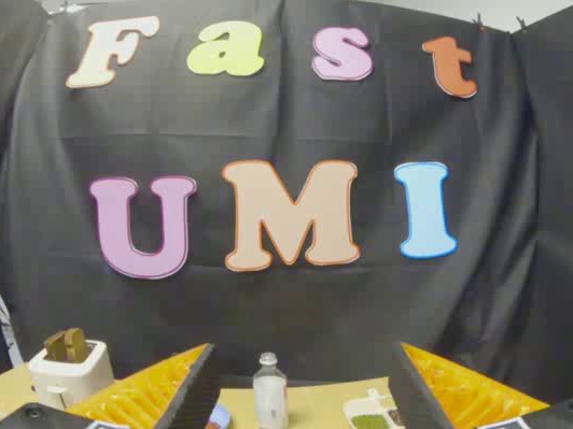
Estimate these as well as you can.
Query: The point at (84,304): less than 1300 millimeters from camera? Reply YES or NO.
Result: YES.
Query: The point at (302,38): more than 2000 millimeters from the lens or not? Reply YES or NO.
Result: NO.
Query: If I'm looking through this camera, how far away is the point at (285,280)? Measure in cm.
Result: 84
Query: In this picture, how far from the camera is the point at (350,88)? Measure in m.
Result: 0.92
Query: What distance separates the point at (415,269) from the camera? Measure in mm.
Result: 845
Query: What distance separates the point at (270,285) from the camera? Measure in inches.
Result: 33
